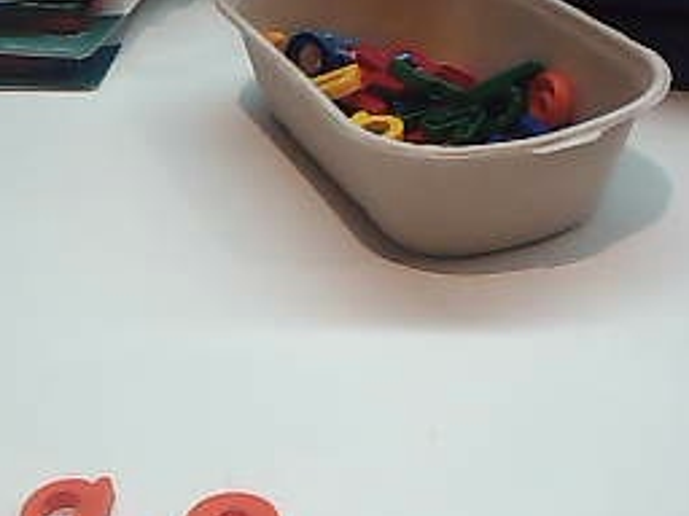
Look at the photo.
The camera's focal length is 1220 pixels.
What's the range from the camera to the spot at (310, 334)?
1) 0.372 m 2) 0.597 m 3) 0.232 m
1
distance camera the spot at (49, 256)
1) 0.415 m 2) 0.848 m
1
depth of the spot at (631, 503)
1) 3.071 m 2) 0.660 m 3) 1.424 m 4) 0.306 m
4
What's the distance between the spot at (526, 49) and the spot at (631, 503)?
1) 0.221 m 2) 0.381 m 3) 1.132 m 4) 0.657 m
1
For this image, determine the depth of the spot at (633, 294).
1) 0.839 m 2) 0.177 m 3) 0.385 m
3
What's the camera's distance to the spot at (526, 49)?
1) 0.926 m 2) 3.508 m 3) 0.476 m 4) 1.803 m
3
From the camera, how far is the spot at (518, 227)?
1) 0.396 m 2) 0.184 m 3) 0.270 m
1
